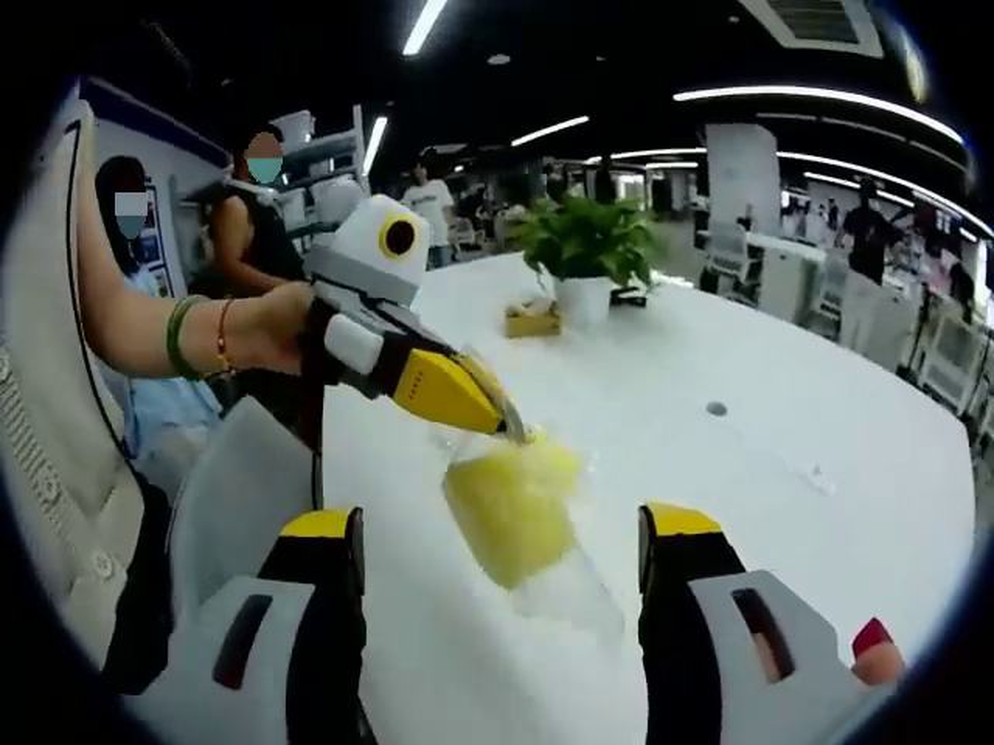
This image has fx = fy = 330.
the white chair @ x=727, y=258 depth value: 253.7 centimetres
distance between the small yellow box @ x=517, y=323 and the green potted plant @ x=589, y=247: 24.8 centimetres
